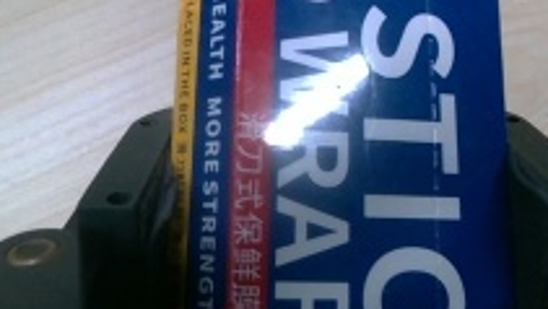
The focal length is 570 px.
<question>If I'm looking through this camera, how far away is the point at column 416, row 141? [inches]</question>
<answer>3.4 in.</answer>
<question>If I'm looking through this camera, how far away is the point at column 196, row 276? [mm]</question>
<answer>82 mm.</answer>
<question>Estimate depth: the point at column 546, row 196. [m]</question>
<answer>0.078 m.</answer>
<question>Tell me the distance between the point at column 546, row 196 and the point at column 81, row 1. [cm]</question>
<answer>18.3 cm.</answer>
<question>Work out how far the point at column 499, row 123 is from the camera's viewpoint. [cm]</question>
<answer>9.0 cm.</answer>
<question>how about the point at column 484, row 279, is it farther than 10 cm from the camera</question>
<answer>Nope.</answer>
